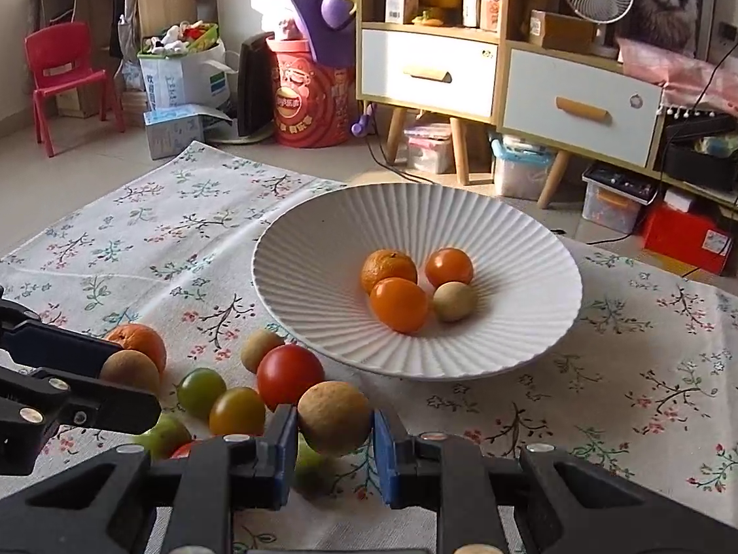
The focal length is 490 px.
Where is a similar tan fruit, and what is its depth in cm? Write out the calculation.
Position in the image: (335, 415)
Edge pixels: (334, 381), (334, 456)
Size in pixels = 456 − 381 = 75 px
Physical size ≈ 2.3 cm
Distance from the camera = focal length × physical size / size in pixels = 490 × 2.3 / 75 = 15.0 cm
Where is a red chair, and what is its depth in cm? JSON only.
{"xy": [67, 74], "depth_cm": 164.0}
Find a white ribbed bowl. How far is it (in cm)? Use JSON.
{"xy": [521, 284], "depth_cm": 30.1}
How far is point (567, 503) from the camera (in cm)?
6.5
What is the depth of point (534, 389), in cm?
26.2
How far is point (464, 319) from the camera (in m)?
0.300
